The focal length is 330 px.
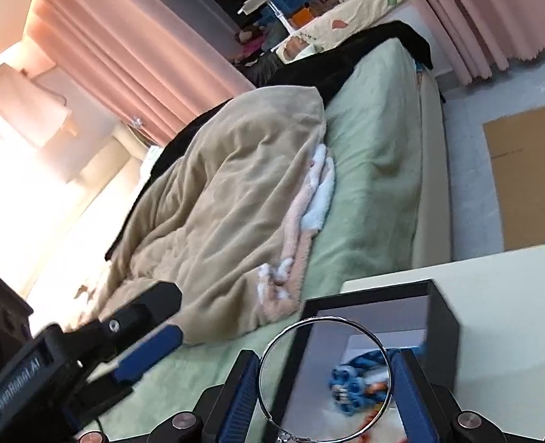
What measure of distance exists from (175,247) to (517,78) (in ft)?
4.934

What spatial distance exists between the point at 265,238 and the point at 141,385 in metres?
0.347

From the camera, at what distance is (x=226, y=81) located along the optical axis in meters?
1.778

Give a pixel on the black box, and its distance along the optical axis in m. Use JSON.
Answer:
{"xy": [444, 321], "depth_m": 0.167}

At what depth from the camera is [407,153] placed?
63.2cm

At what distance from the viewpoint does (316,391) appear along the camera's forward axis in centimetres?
21.7

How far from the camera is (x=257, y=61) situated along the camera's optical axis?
180.9 centimetres

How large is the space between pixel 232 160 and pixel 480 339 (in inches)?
21.37

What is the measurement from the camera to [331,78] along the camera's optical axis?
923mm

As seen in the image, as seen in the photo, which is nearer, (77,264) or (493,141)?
(493,141)

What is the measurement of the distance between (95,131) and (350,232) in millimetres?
2427

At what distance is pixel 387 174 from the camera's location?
0.531m

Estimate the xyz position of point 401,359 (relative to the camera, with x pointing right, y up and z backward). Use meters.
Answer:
(0.043, -0.046, -0.097)

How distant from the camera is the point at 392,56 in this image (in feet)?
2.868

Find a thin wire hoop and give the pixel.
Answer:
(325, 381)

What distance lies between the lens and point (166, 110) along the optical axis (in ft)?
6.878

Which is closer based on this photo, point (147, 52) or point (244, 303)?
point (244, 303)

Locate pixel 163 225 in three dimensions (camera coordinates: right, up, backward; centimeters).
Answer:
(-27.8, -0.3, -80.3)

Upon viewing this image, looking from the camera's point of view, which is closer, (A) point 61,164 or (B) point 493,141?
(B) point 493,141
